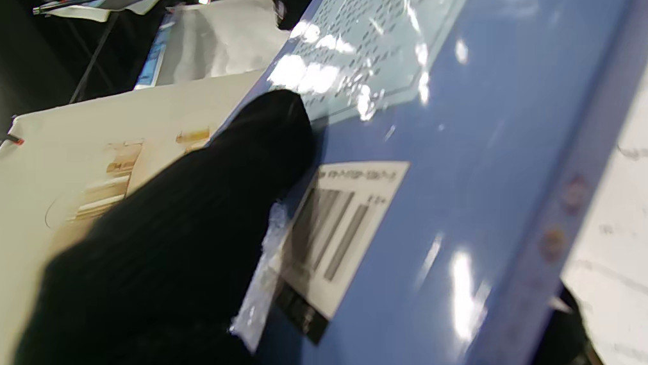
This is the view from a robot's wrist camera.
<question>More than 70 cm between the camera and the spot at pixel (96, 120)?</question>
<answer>Yep.</answer>
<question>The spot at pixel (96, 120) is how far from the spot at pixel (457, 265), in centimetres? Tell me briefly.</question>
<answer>130.6 cm</answer>
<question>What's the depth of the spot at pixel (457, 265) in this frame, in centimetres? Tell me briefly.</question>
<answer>Approximately 5.6 cm.</answer>
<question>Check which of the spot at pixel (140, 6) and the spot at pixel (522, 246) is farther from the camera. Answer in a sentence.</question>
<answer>The spot at pixel (140, 6) is further away.</answer>
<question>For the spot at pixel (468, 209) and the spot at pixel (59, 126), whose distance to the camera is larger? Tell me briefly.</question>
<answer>The spot at pixel (59, 126), by depth.</answer>
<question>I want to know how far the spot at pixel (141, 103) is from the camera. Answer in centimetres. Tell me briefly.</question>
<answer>Roughly 115.8 cm from the viewpoint.</answer>
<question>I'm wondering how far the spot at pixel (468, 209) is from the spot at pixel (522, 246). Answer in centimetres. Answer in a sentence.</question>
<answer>That's roughly 1.1 cm.</answer>
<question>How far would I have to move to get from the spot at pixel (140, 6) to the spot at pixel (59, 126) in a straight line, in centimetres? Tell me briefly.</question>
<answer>approx 80.7 cm</answer>
